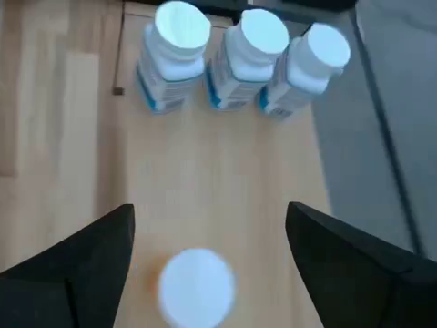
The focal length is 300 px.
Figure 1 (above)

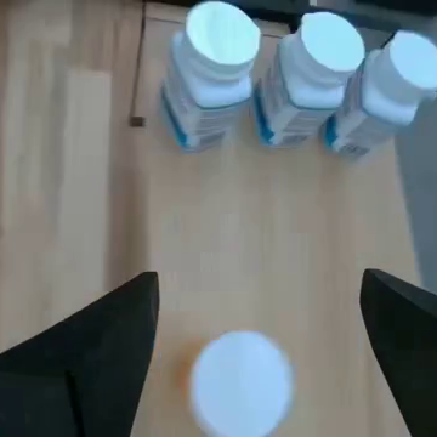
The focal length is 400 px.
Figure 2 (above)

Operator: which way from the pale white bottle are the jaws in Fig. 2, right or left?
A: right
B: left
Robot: B
